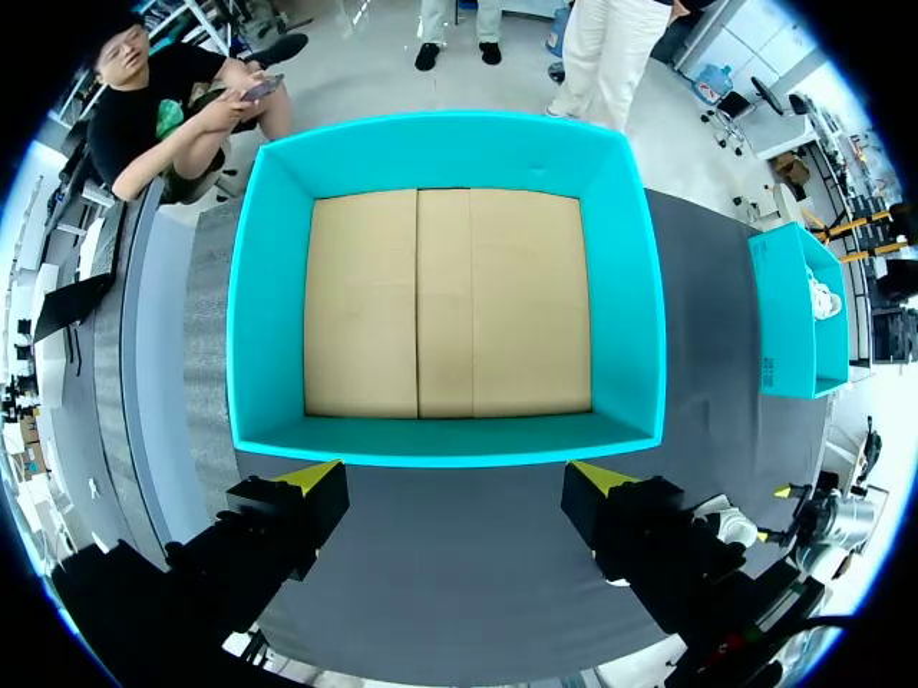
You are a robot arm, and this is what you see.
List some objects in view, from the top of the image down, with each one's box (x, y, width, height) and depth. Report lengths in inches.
- large turquoise bin: [227, 112, 439, 355], 10.5 in
- brown cardboard box: [304, 189, 287, 230], 13.6 in

